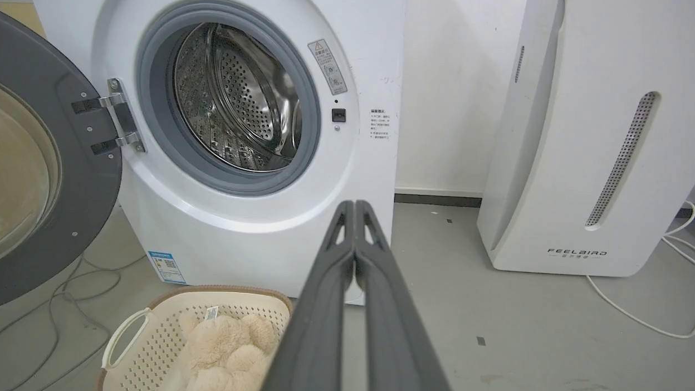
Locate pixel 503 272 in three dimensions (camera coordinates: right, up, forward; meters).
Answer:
(0.444, -0.220, 0.775)

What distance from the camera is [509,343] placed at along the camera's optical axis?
1.964 ft

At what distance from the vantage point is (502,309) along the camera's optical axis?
675mm

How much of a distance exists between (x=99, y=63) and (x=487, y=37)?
92.2cm

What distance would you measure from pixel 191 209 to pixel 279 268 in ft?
0.76

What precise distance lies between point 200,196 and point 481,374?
689mm

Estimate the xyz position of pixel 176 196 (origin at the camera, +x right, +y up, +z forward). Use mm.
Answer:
(-371, -3, 591)

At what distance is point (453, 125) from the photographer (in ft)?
2.97

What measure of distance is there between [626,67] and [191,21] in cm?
74.4

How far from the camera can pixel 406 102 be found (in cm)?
89.1

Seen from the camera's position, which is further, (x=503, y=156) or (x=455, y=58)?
(x=455, y=58)

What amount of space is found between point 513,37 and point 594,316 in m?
0.77

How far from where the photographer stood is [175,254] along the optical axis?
0.67 meters

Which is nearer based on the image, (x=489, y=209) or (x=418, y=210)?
(x=489, y=209)

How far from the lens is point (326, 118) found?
456 mm

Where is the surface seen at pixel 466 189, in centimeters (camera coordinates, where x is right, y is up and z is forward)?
(44.1, 2.5, 101.3)

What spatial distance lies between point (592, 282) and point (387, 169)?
0.71 metres

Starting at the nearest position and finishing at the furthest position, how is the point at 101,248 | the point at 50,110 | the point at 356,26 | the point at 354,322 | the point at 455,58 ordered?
the point at 356,26 < the point at 50,110 < the point at 354,322 < the point at 455,58 < the point at 101,248

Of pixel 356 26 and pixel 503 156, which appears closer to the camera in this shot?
pixel 356 26

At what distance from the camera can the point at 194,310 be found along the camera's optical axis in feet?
1.87

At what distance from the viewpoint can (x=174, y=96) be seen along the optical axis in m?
0.55

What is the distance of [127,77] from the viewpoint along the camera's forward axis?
0.47 m

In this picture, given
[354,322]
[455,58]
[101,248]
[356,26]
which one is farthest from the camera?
[101,248]
